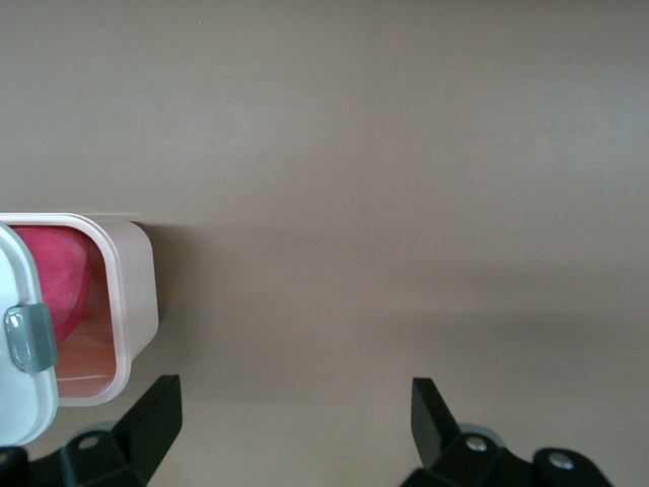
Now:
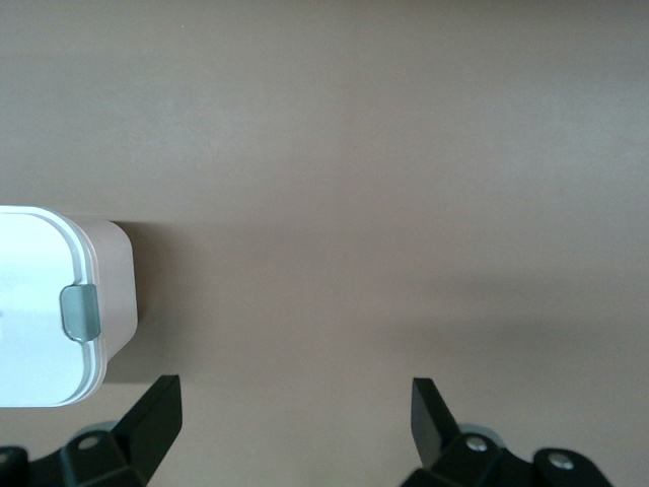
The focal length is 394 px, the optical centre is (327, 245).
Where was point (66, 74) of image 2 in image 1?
[85, 74]
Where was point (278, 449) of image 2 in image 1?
[300, 449]
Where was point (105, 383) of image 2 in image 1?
[131, 382]
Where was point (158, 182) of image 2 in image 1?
[177, 181]
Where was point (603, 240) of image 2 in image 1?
[635, 235]
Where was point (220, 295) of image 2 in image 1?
[241, 294]
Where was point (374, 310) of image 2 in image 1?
[397, 309]
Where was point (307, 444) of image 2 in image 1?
[329, 444]
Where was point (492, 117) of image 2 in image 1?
[518, 109]
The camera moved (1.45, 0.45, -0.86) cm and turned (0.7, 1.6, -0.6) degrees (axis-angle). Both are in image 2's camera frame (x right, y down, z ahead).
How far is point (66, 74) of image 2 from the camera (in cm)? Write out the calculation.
Match in image 1: (85, 74)
Lens distortion: small
Without the rotation = (85, 74) rotated by (-0.7, -1.6, 0.6) degrees = (73, 74)
Shift in x = 73 − 66 = 7 px, too small to triangulate
Depth ≈ 55.0 cm
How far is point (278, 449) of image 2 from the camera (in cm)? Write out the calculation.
Match in image 1: (300, 449)
Lens distortion: small
Without the rotation = (300, 449) rotated by (-0.7, -1.6, 0.6) degrees = (287, 455)
Shift in x = 287 − 278 = 9 px, too small to triangulate
Depth ≈ 63.2 cm
